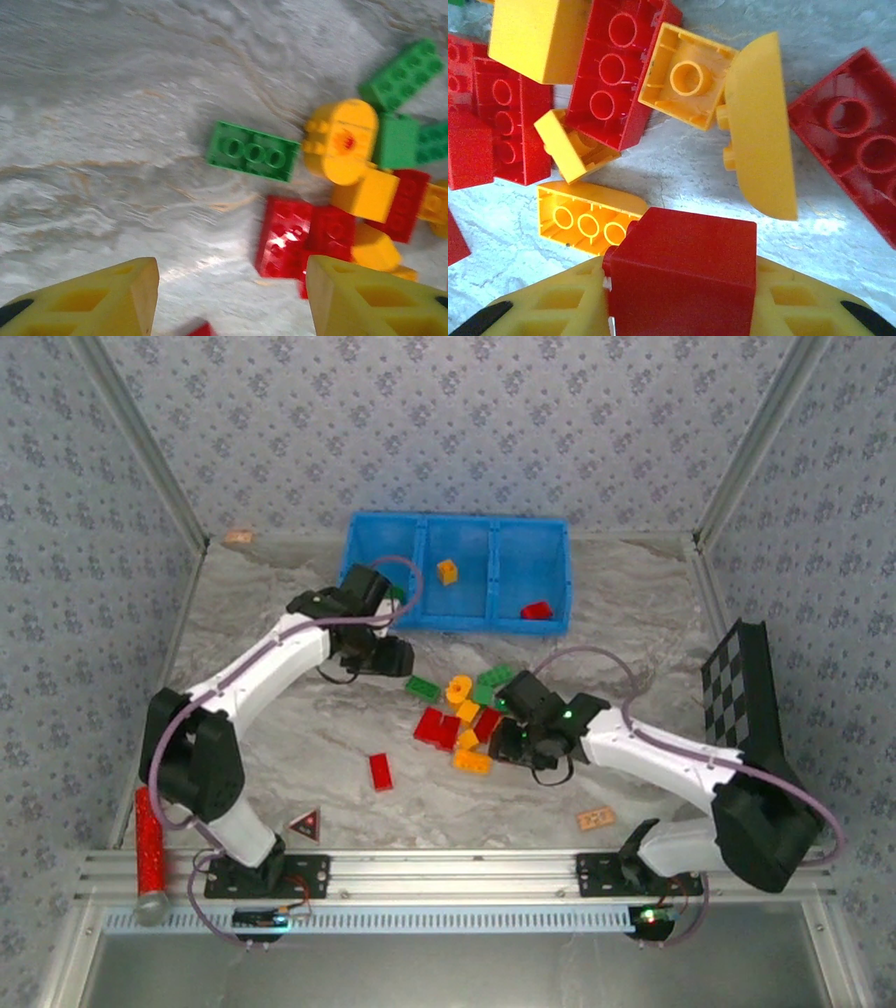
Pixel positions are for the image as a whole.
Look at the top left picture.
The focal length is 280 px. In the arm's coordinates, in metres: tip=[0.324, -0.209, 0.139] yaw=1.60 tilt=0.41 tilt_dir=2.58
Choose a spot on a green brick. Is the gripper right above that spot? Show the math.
Green brick: at (253, 150)
Where the gripper would land: (194, 197)
Gap right in the image ≈ 0.041 m
Gap up in the image ≈ 0.036 m
Image right, in the arm's axes = (cos(yaw), sin(yaw)) = (cos(1.60), sin(1.60)) = (-0.029, 1.000)
Image up, in the arm's axes = (-sin(yaw), cos(yaw)) = (-1.000, -0.029)
Move = gap right · image right + gap up · image up = 0.041 · (-0.029, 1.000) + 0.036 · (-1.000, -0.029) = (-0.037, 0.040) m
Target = tip + move = (0.324, -0.209) + (-0.037, 0.040) = (0.287, -0.169) m
Distance to move = √((-0.037)² + 0.040²) = 0.054 m
Lined up (within 0.02 m)? 0.054 ≥ 0.02, so no
